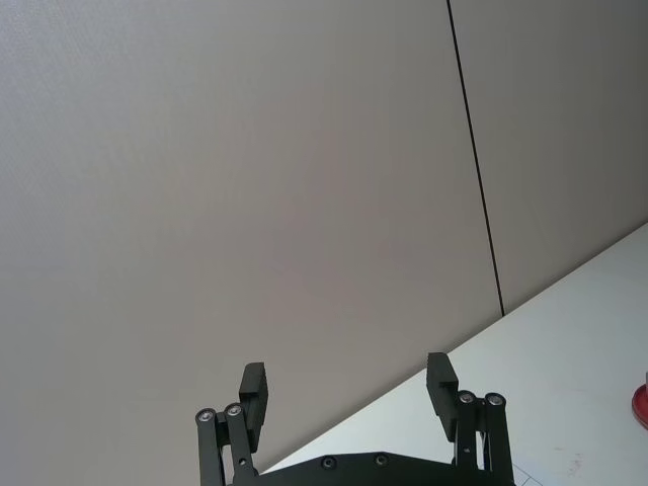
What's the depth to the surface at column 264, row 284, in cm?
36.5 cm
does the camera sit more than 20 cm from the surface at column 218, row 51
yes
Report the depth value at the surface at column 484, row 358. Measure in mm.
444 mm
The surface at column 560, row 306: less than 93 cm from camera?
yes
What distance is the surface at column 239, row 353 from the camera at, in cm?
36.3 cm
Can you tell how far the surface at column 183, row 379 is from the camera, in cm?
34.3 cm
